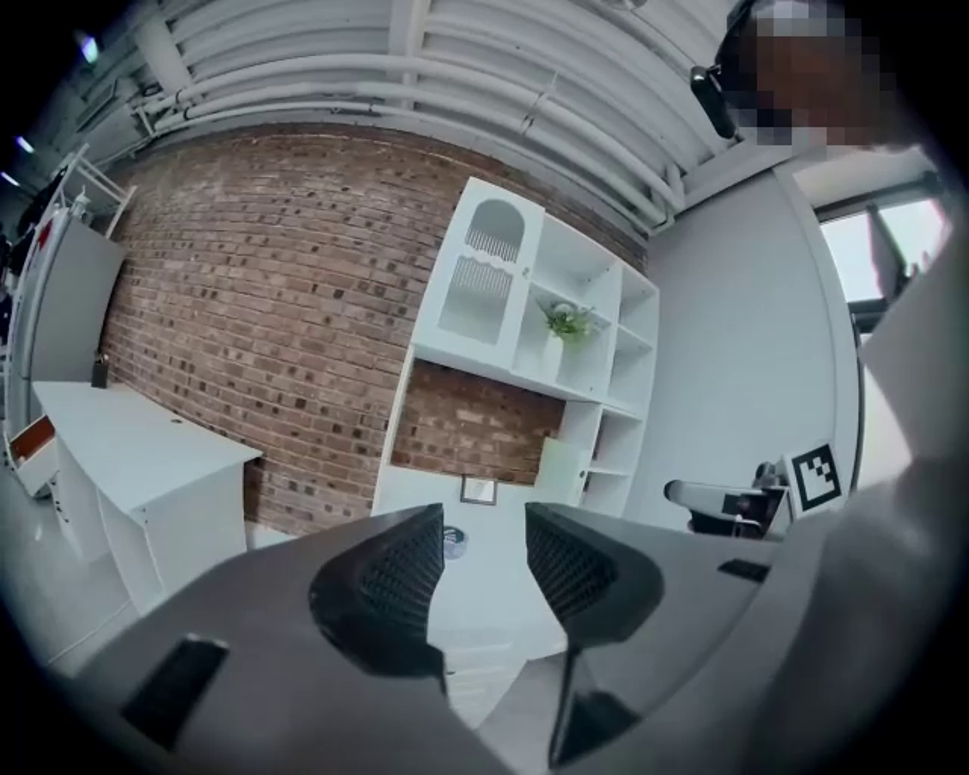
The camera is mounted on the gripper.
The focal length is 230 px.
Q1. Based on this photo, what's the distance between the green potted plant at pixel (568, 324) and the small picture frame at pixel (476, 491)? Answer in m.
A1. The distance separating the green potted plant at pixel (568, 324) and the small picture frame at pixel (476, 491) is roughly 0.741 m.

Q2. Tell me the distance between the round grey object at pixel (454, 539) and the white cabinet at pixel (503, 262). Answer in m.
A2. The round grey object at pixel (454, 539) and the white cabinet at pixel (503, 262) are 0.857 m apart.

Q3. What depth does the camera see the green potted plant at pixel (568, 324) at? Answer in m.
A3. The green potted plant at pixel (568, 324) lies at roughly 0.774 m from the camera.

